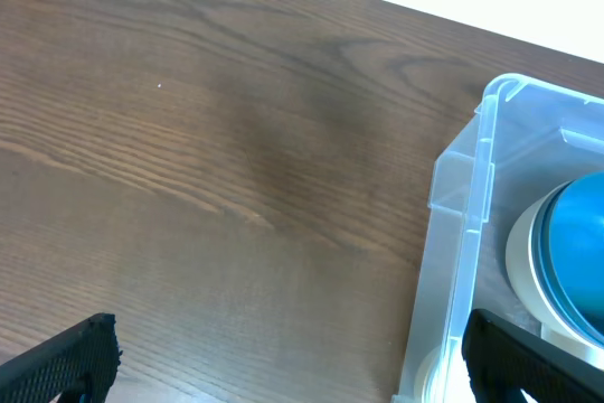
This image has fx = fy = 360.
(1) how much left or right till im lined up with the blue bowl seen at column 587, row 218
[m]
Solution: 0.321 m right
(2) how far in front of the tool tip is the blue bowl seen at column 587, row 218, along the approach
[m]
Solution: 0.263 m
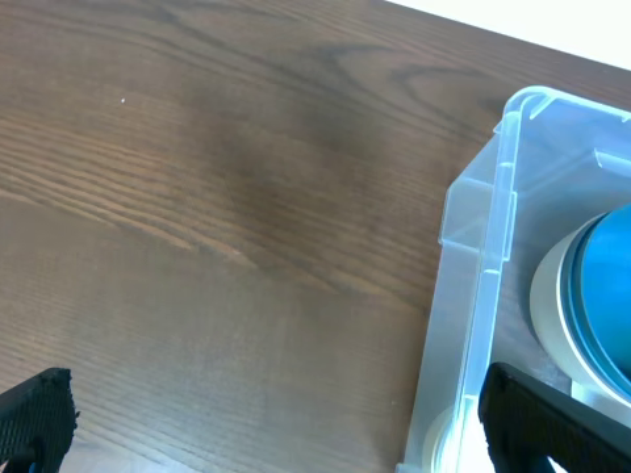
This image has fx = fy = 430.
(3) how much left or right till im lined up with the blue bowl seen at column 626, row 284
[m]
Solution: 0.324 m right
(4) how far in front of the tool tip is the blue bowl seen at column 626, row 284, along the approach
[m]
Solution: 0.254 m
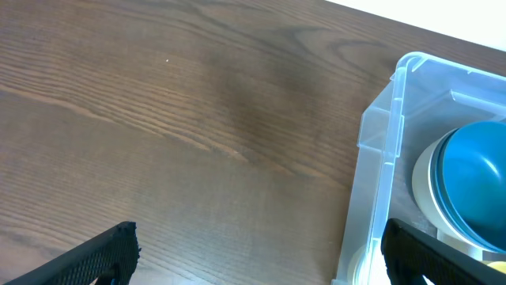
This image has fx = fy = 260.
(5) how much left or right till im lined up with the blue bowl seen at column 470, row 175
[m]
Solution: 0.322 m right
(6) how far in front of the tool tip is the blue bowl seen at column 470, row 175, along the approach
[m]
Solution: 0.250 m
